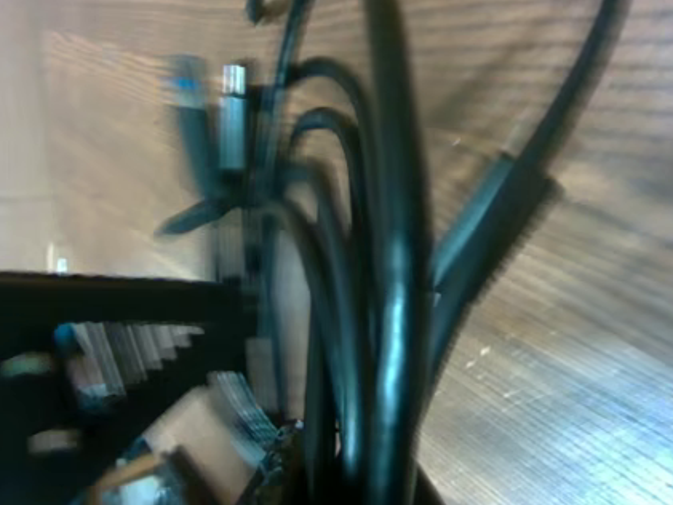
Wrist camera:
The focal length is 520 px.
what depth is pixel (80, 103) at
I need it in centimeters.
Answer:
The depth is 59.0cm.
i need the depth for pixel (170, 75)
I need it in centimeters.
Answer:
Its depth is about 40.7cm.
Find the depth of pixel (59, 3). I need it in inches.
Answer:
Pixel (59, 3) sits about 23.3in away.
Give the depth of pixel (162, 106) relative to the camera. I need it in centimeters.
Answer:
The camera is 42.7cm from pixel (162, 106).
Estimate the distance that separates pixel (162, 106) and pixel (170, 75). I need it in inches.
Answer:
About 1.2in apart.
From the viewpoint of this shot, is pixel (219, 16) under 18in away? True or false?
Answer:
true
